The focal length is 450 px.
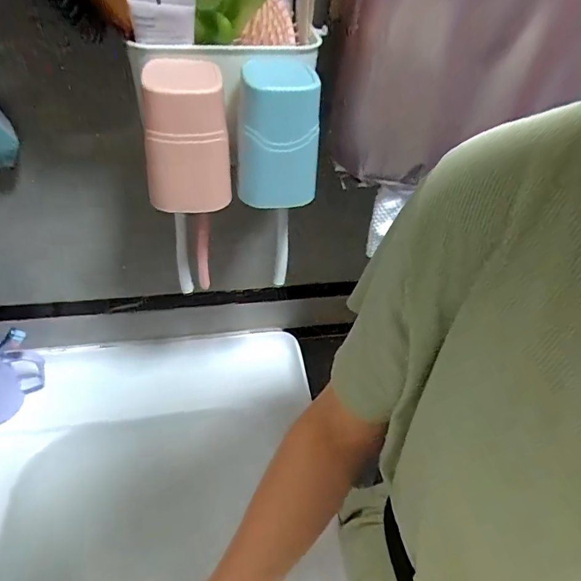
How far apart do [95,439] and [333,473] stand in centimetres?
35.9

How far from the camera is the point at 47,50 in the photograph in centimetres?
29.8

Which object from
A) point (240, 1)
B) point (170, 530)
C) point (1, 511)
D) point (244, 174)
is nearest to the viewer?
point (240, 1)

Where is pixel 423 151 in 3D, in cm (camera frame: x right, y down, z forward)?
(11.3, -11.7, 37.9)

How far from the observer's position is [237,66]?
0.352 meters

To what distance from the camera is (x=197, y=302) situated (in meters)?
0.633

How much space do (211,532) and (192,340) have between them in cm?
28.0

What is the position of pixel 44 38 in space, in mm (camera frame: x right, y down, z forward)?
(-157, -160, 285)

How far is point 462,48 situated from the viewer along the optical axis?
33.7 centimetres

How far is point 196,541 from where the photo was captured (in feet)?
2.103

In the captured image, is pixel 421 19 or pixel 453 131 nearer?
pixel 421 19

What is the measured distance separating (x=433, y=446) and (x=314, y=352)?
48.6 cm

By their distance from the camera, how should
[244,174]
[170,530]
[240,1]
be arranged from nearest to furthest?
1. [240,1]
2. [244,174]
3. [170,530]

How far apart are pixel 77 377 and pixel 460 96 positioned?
0.589 m

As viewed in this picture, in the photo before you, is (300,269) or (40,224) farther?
(300,269)

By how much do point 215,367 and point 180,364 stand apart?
52 mm

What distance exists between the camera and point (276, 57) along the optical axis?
34.7 centimetres

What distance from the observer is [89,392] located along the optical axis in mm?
623

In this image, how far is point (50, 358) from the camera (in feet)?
2.123

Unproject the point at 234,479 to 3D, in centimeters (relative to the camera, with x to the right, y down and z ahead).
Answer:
(-8.3, 28.0, 66.5)

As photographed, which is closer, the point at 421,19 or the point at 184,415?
the point at 421,19

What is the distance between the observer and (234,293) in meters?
0.634

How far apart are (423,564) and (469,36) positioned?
0.376m
